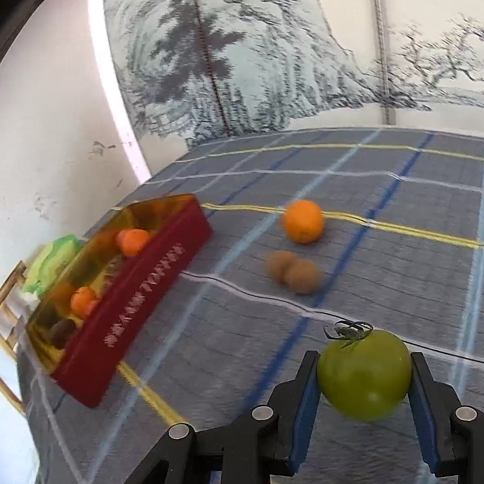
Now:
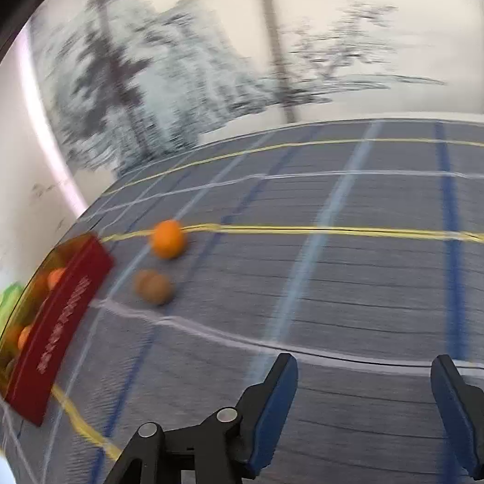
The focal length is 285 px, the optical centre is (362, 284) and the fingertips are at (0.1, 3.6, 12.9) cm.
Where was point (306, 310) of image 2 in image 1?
out of view
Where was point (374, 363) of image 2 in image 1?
out of view
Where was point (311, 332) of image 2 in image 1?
out of view
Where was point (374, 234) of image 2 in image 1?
out of view
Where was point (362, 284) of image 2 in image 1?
out of view
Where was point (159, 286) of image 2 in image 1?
[307, 272]
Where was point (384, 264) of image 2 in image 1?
out of view
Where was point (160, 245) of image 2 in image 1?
[296, 226]
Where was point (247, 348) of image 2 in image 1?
[440, 357]
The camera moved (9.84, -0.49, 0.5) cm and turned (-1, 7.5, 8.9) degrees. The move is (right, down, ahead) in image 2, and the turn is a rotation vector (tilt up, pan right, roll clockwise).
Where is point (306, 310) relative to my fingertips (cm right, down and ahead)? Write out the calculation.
Same point in image 1: out of view, so can't triangulate
Depth ≈ 17.6 cm
Right of the camera = (x - centre x) · depth / focal length = (306 - 362) · 17.6 / 285 = -3.5 cm
Down from the camera = (y - centre y) · depth / focal length = (310 - 284) · 17.6 / 285 = 1.6 cm
Offset = (right, down, depth) - fingertips = (-3.5, 1.6, 17.6) - (0.1, 3.6, 12.9) = (-3.6, -2.0, 4.7) cm
Between the fingers? no
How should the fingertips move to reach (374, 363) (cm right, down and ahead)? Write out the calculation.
Same point in image 1: out of view, so can't triangulate
Depth ≈ 14.7 cm
Right of the camera = (x - centre x) · depth / focal length = (374 - 362) · 14.7 / 285 = 0.6 cm
Down from the camera = (y - centre y) · depth / focal length = (363 - 284) · 14.7 / 285 = 4.1 cm
Offset = (right, down, depth) - fingertips = (0.6, 4.1, 14.7) - (0.1, 3.6, 12.9) = (0.5, 0.5, 1.8) cm
Between the fingers? no
